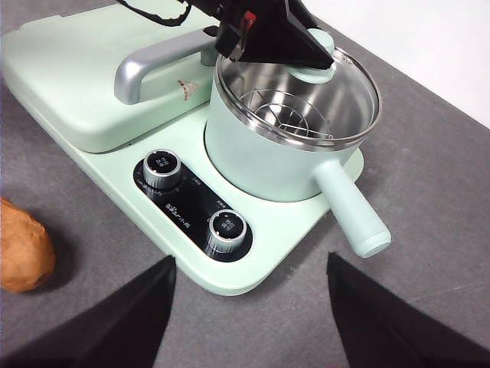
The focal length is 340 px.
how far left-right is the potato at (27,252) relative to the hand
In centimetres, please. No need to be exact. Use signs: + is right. -18
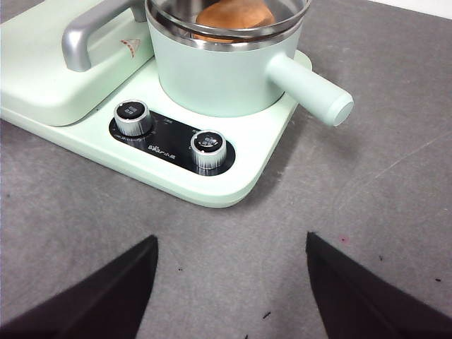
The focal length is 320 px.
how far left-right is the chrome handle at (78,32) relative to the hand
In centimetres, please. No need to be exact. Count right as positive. -15
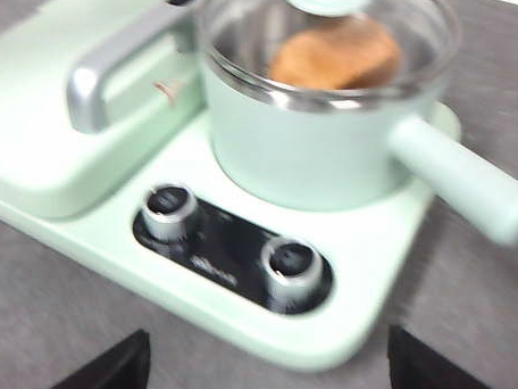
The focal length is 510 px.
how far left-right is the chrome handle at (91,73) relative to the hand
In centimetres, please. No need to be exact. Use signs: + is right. -11
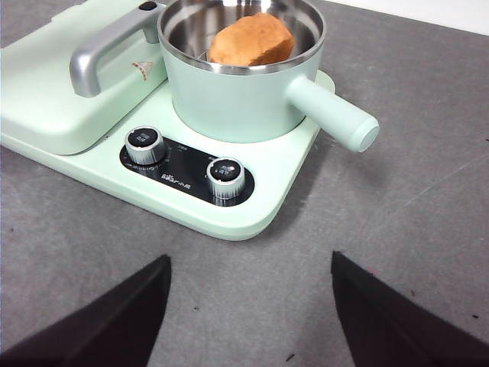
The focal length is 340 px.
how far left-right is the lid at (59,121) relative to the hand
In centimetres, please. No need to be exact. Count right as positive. -17
